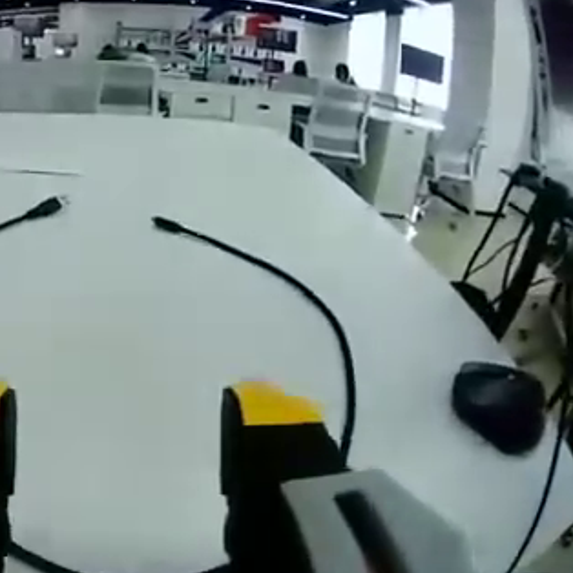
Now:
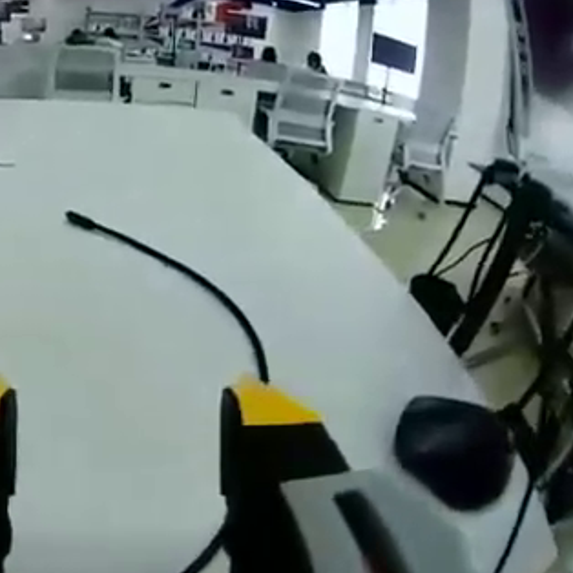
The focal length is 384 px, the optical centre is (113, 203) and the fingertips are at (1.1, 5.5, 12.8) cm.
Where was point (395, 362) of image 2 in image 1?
[444, 337]
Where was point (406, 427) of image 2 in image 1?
[461, 383]
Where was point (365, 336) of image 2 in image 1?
[419, 318]
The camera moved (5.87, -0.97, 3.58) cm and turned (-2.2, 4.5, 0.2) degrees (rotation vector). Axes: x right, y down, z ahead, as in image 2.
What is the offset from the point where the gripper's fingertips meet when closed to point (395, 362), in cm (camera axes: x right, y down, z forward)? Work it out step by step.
In image 1: (444, 337)
Lens distortion: too large to triangulate
Estimated depth ~ 20.6 cm
Right of the camera ~ 20.5 cm
Down from the camera ~ 11.6 cm
Offset = (right, down, depth) - fingertips = (20.5, 11.6, 20.6) - (1.1, 5.5, 12.8) = (19.4, 6.1, 7.8) cm
Would the fingertips close on that exact spot? no
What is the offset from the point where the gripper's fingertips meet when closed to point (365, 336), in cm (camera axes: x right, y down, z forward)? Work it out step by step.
In image 1: (419, 318)
Lens distortion: too large to triangulate
Estimated depth ~ 23.4 cm
Right of the camera ~ 19.2 cm
Down from the camera ~ 10.2 cm
Offset = (right, down, depth) - fingertips = (19.2, 10.2, 23.4) - (1.1, 5.5, 12.8) = (18.1, 4.7, 10.6) cm
Would the fingertips close on that exact spot? no
